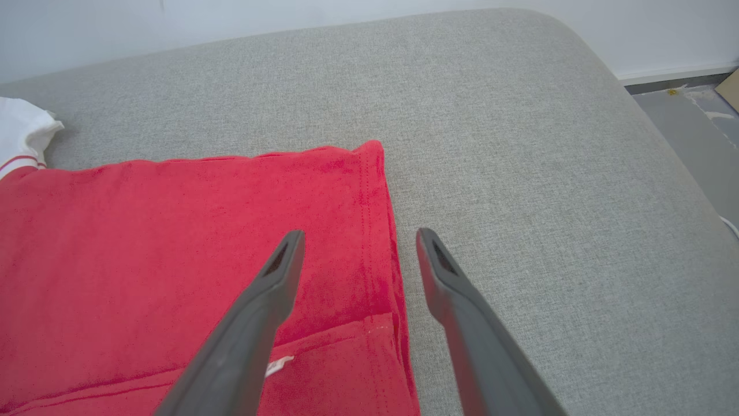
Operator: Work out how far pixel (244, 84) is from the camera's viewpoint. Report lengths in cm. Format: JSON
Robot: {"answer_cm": 25.5}
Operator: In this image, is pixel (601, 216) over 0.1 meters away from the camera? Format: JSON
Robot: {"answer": true}
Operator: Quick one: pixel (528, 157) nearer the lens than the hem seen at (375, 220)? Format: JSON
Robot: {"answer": false}
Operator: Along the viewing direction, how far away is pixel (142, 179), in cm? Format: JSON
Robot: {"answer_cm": 20.7}
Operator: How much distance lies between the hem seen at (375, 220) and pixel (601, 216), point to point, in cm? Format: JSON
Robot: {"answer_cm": 16.4}
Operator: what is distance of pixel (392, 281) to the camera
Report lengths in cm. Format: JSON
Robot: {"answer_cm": 17.1}
